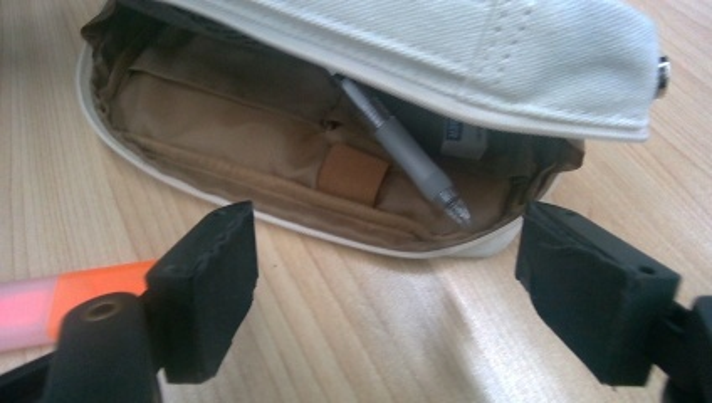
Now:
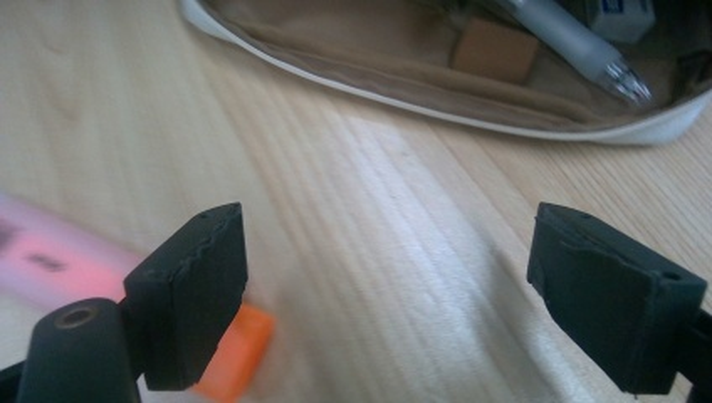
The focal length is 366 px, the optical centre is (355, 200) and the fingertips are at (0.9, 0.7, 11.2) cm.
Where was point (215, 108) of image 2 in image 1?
[116, 219]
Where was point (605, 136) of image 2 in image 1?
[436, 256]
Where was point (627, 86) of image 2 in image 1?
[455, 211]
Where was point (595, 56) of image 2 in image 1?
[431, 182]
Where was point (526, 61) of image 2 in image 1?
[376, 182]
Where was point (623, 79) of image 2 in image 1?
[453, 205]
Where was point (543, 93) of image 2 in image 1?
[390, 213]
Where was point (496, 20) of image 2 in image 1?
[361, 139]
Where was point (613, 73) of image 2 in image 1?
[445, 199]
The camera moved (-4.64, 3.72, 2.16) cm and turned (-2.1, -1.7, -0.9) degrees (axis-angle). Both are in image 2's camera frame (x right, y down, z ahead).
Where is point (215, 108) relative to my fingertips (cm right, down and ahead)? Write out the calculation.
Match in image 1: (116, 219)
Lens distortion: small
Corrected for the turn = (116, 219) rotated by (2.1, 1.7, 0.9) degrees = (131, 202)
Disparity in y = 202 - 108 = 94 px
Pixels from centre = 202 - 200 = 2 px
Depth = (focal length * move down - pixels from centre * move ahead) / disparity = (366 * 3.72 - 2 * 2.16) / 94 = (1361.52 - 4.32) / 94 = 1357.2 / 94 = 14.4 cm
Right of the camera = (x - centre x) * depth / focal length = (215 - 355) * 14.4 / 366 = -5.5 cm
Down from the camera = (y - centre y) * depth / focal length = (108 - 200) * 14.4 / 366 = -3.6 cm
From the fingertips = (right, down, depth) - fingertips = (-5.5, -3.6, 14.4) - (0.9, 0.7, 11.2) = (-6.4, -4.3, 3.2) cm
If I closed now, would that point be between the fingertips? no
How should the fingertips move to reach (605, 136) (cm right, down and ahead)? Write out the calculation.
Match in image 1: (436, 256)
Lens distortion: small
Corrected for the turn = (436, 256) rotated by (2.1, 1.7, 0.9) degrees = (446, 244)
Disparity in x = 446 - 605 = -159 px
Pixels from centre = 446 - 355 = 91 px
Depth = (focal length * move right - pixels from centre * move ahead) / disparity = (366 * (-4.64) - 91 * 2.16) / (-159) = (-1698.24 - 196.56) / (-159) = -1894.8 / (-159) = 11.9 cm
Right of the camera = (x - centre x) * depth / focal length = (605 - 355) * 11.9 / 366 = 8.1 cm
Down from the camera = (y - centre y) * depth / focal length = (136 - 200) * 11.9 / 366 = -2.1 cm
From the fingertips = (right, down, depth) - fingertips = (8.1, -2.1, 11.9) - (0.9, 0.7, 11.2) = (7.2, -2.8, 0.7) cm
If I closed now, would that point be between the fingertips? no
